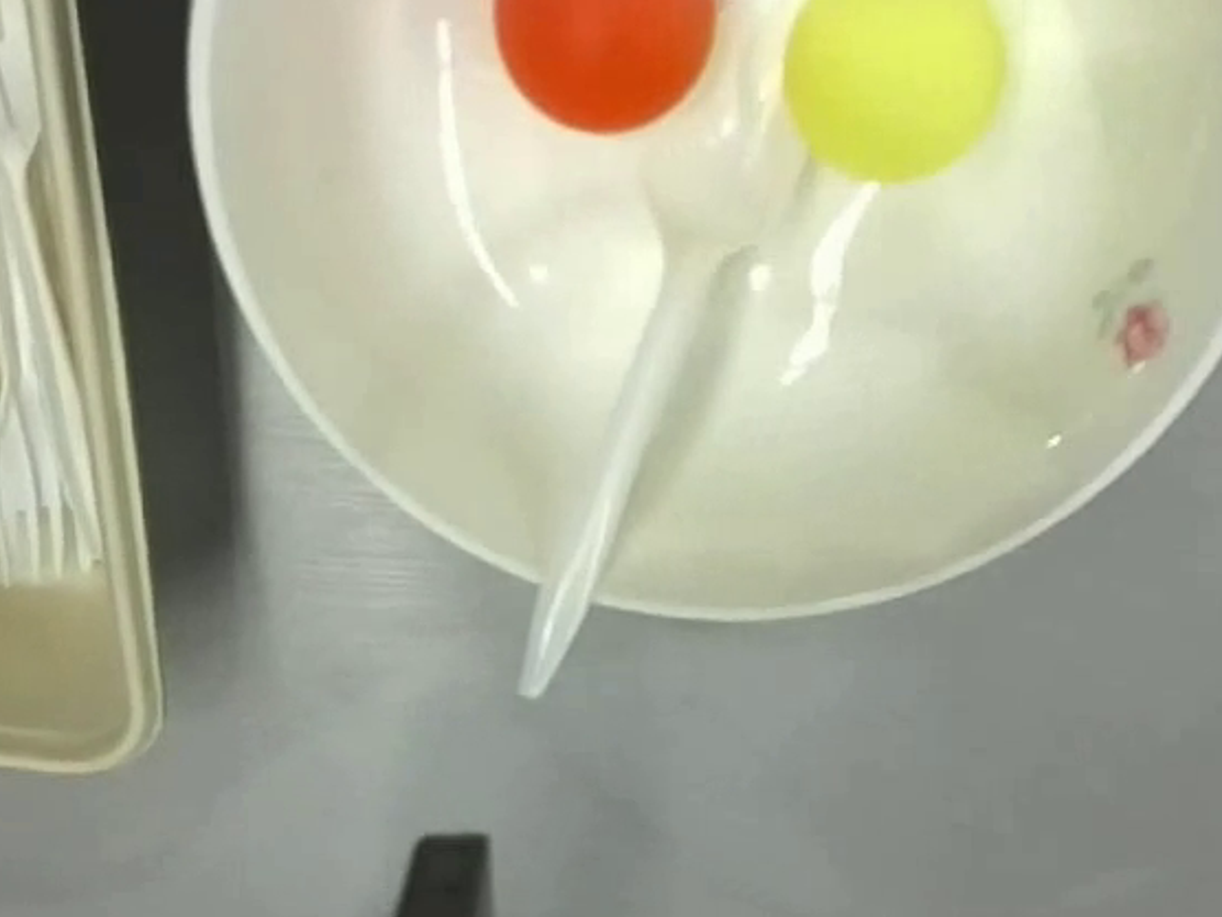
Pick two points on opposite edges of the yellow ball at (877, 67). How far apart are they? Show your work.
Actual size ≈ 3.9 cm
Endpoints: (785, 67), (1007, 67)
Size in the image = 1007 - 785 = 222 px
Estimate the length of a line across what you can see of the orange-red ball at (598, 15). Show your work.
Actual size ≈ 3.8 cm
Endpoints: (495, 15), (715, 15)
Size in the image = 715 - 495 = 220 px
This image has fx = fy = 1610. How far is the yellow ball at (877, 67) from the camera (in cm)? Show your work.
Depth = focal length × actual size / size in the image = 1610 × 3.9 / 222 = 28.3 cm
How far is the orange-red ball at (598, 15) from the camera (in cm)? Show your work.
Depth = focal length × actual size / size in the image = 1610 × 3.8 / 220 = 27.8 cm
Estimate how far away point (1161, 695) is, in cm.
40.7
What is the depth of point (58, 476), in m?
0.376
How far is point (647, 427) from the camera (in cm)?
32.5
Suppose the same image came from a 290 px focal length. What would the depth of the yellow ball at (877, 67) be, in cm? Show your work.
Depth = focal length × actual size / size in the image = 290 × 3.9 / 222 = 5.1 cm
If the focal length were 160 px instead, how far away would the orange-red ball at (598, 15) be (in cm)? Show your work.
Depth = focal length × actual size / size in the image = 160 × 3.8 / 220 = 2.8 cm
